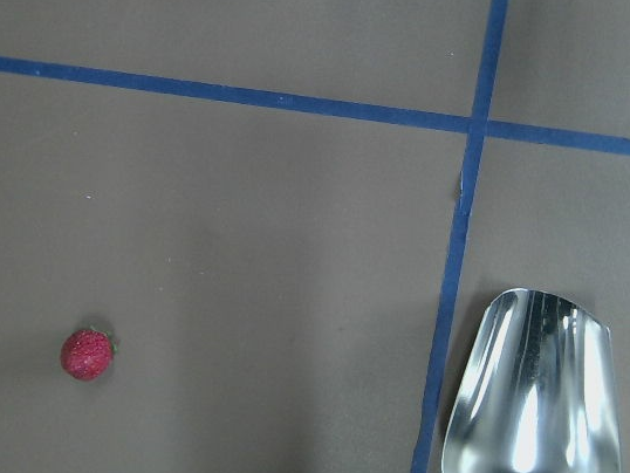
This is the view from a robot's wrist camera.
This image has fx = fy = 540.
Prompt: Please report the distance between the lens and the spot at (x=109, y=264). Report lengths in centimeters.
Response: Roughly 35.5 centimeters.

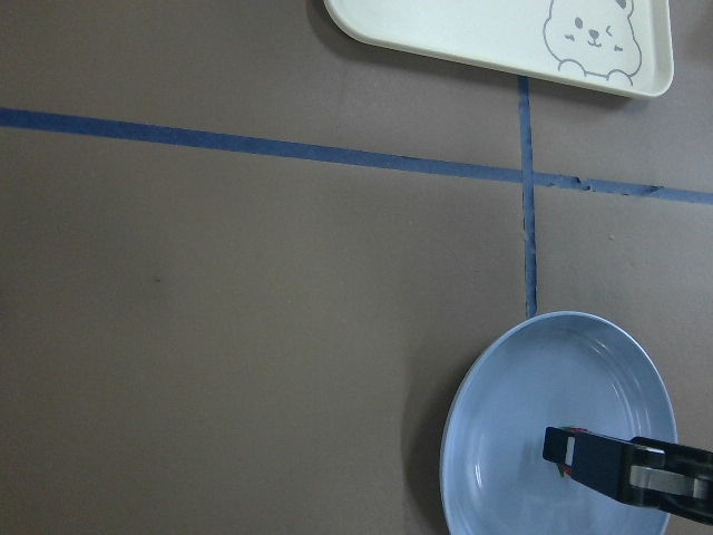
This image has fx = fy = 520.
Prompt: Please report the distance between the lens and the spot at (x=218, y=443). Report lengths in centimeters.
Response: Roughly 29.0 centimeters.

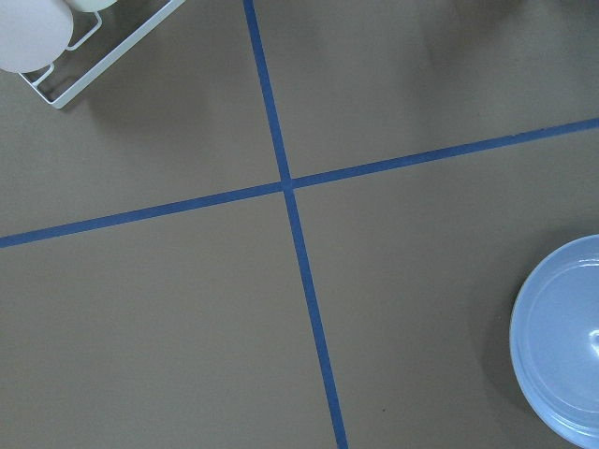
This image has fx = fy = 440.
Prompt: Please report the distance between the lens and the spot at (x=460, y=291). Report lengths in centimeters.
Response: Roughly 42.2 centimeters.

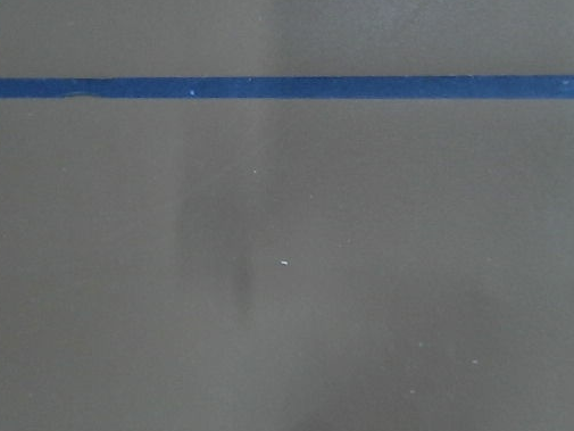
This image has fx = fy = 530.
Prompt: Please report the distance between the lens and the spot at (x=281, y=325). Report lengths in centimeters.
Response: Roughly 23.7 centimeters.

